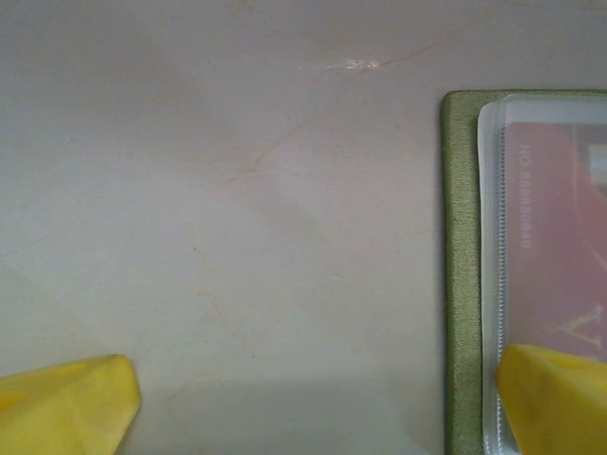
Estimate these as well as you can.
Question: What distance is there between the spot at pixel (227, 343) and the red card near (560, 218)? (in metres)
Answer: 0.097 m

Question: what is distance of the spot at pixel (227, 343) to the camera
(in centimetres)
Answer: 9.6 cm

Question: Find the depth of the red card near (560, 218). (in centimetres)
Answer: 10.3 cm

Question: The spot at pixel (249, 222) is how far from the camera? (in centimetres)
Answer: 9.8 cm

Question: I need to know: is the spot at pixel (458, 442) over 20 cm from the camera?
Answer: nope

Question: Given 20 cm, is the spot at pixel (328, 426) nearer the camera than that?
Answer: yep

